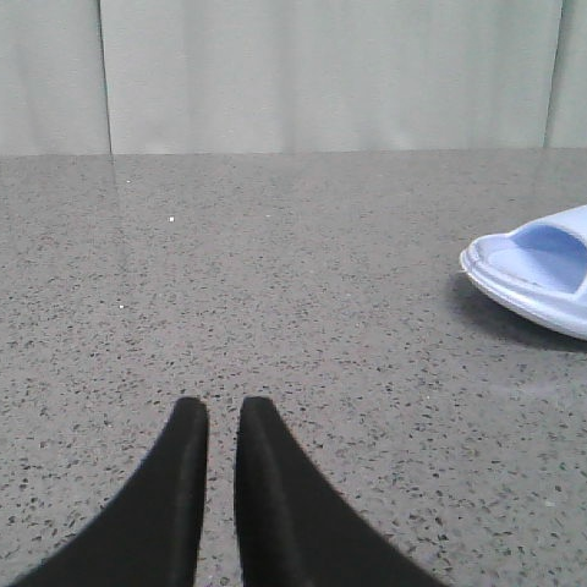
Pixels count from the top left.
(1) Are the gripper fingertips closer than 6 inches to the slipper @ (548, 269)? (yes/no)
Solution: No.
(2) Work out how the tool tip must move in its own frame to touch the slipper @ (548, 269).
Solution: Right 6.6 inches, then down 1.4 inches, then forward 7.4 inches.
